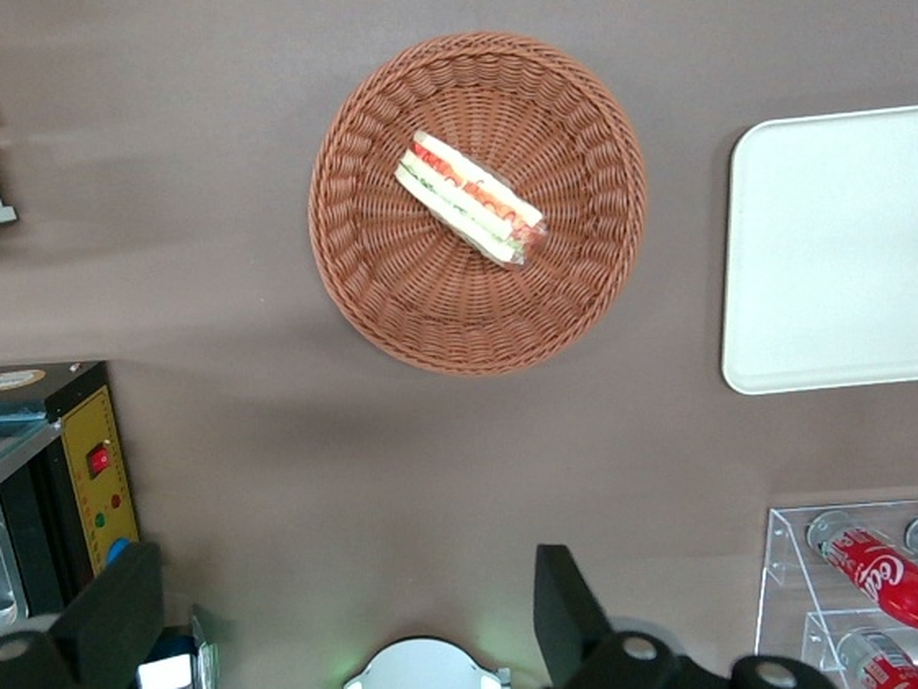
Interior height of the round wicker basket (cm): 5cm
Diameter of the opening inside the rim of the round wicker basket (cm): 27cm
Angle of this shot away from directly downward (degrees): 17 deg
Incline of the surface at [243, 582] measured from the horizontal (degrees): 0 deg
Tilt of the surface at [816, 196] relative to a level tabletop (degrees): 1 deg
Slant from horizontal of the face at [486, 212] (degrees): 42 deg
